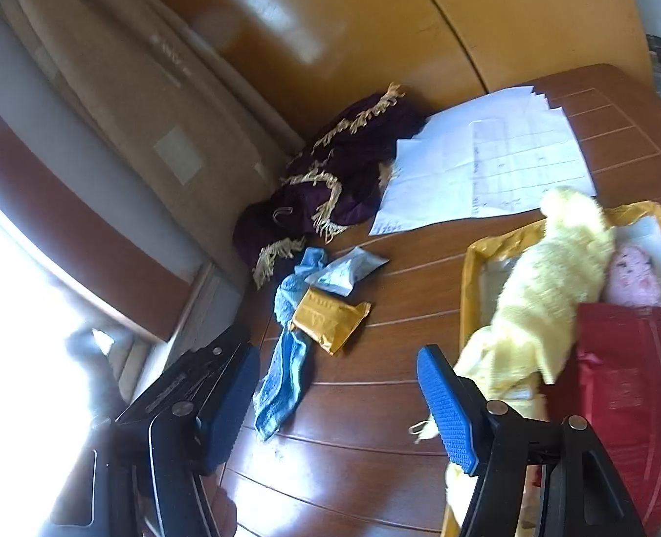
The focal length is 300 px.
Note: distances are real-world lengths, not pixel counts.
From pixel column 241, row 88 to pixel column 464, row 243 it is 0.53 m.
Measured from the camera, the farther of pixel column 264, row 514 and pixel column 385, row 33 is pixel column 385, row 33.
Comparing pixel column 464, row 243 with pixel column 241, row 88, the object at greater depth is pixel column 241, row 88.
